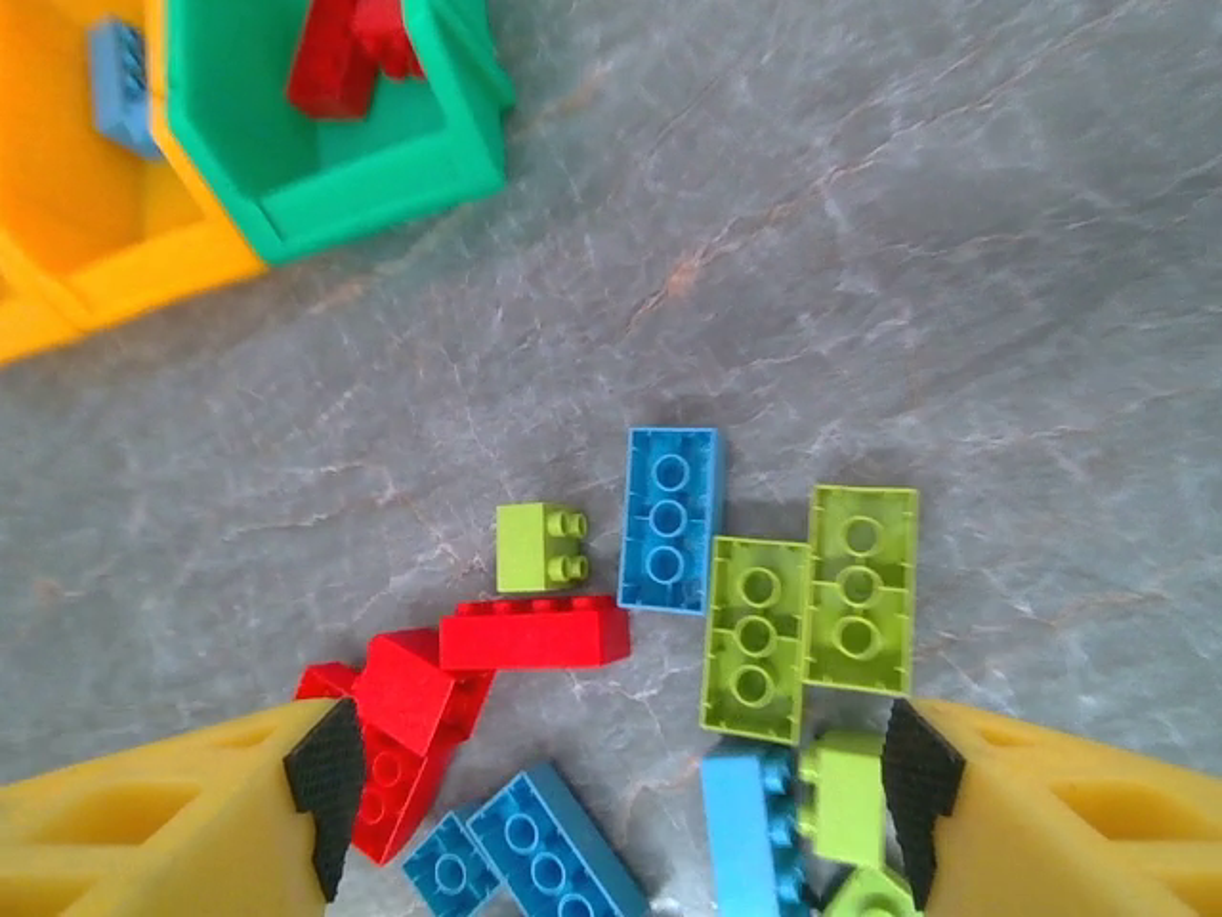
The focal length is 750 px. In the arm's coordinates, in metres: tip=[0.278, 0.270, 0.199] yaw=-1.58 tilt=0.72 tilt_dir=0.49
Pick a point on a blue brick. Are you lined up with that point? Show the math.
Blue brick: pixel (673, 495)
Where the gripper would land if lowered vertically: (811, 637)
Gap right in the picture ≈ -0.048 m
Gap up in the picture ≈ 0.049 m
Picture right, in the arm's axes = (cos(yaw), sin(yaw)) = (cos(-1.58), sin(-1.58)) = (-0.009, -1.000)
Picture up, in the arm's axes = (-sin(yaw), cos(yaw)) = (1.000, -0.009)
Move = gap right × picture right + gap up × picture up = -0.048 × (-0.009, -1.000) + 0.049 × (1.000, -0.009) = (0.049, 0.048) m
Goal = tip + move = (0.278, 0.270) + (0.049, 0.048) = (0.327, 0.318) m
Distance to move = √(0.049² + 0.048²) = 0.069 m
Lined up (within 0.02 m)? 0.069 ≥ 0.02, so no
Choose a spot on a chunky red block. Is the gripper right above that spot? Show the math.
Chunky red block: pixel (579, 631)
Where the gripper would land if lowered vertically: (811, 637)
Gap right in the picture ≈ -0.077 m
Gap up in the picture ≈ 0.001 m
Picture right, in the arm's axes = (cos(yaw), sin(yaw)) = (cos(-1.58), sin(-1.58)) = (-0.009, -1.000)
Picture up, in the arm's axes = (-sin(yaw), cos(yaw)) = (1.000, -0.009)
Move = gap right × picture right + gap up × picture up = -0.077 × (-0.009, -1.000) + 0.001 × (1.000, -0.009) = (0.002, 0.077) m
Goal = tip + move = (0.278, 0.270) + (0.002, 0.077) = (0.280, 0.347) m
Distance to move = √(0.002² + 0.077²) = 0.077 m
Lined up (within 0.02 m)? 0.077 ≥ 0.02, so no
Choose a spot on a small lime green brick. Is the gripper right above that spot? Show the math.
Small lime green brick: pixel (541, 558)
Where the gripper would land if lowered vertically: (811, 637)
Gap right in the picture ≈ -0.091 m
Gap up in the picture ≈ 0.026 m
Picture right, in the arm's axes = (cos(yaw), sin(yaw)) = (cos(-1.58), sin(-1.58)) = (-0.009, -1.000)
Picture up, in the arm's axes = (-sin(yaw), cos(yaw)) = (1.000, -0.009)
Move = gap right × picture right + gap up × picture up = -0.091 × (-0.009, -1.000) + 0.026 × (1.000, -0.009) = (0.027, 0.091) m
Goal = tip + move = (0.278, 0.270) + (0.027, 0.091) = (0.305, 0.361) m
Distance to move = √(0.027² + 0.091²) = 0.095 m
Lined up (within 0.02 m)? 0.095 ≥ 0.02, so no
